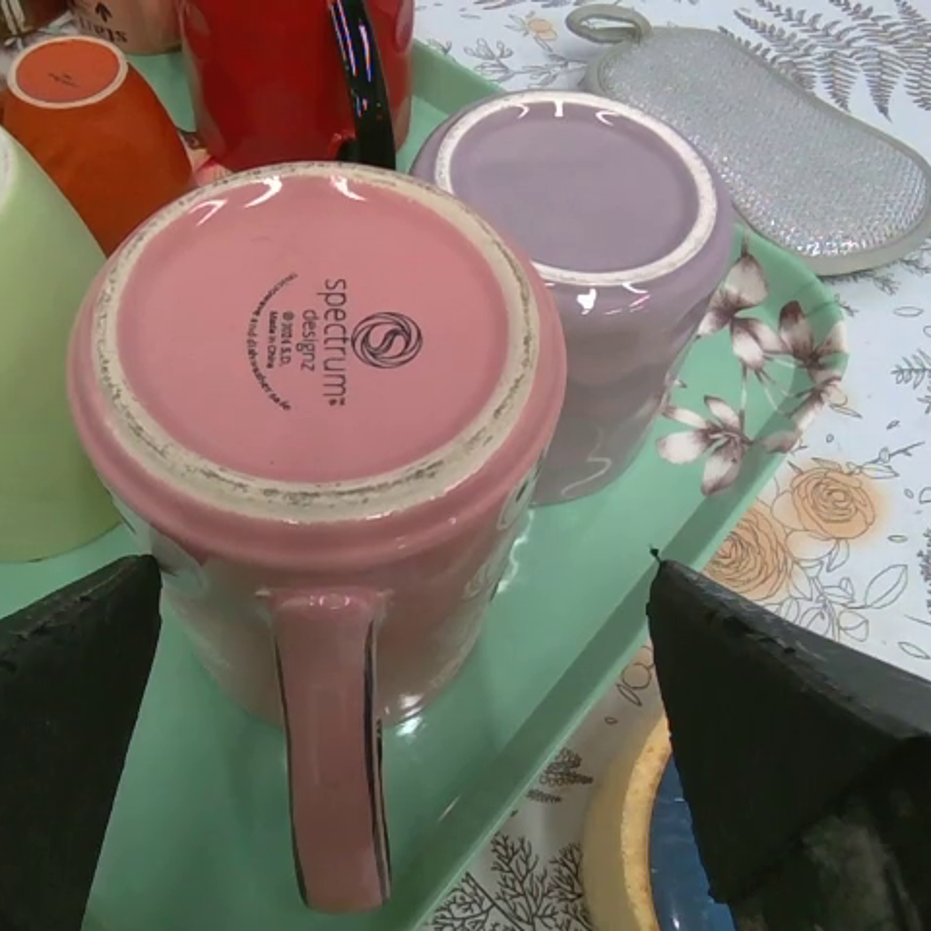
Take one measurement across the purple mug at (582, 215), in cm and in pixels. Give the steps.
True span: about 9.2 cm
Endpoints: (535, 91), (657, 414)
Span in pixels = sqrt((657 - 535)^2 + (414 - 91)^2) = 345 px
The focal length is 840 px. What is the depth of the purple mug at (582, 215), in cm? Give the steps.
Distance = focal length * true span / span in pixels = 840 * 9.2 / 345 = 22.4 cm
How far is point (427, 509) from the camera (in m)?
0.114
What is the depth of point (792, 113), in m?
0.341
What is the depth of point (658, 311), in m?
0.193
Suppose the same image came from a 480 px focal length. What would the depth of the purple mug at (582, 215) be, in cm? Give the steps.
Distance = focal length * true span / span in pixels = 480 * 9.2 / 345 = 12.8 cm
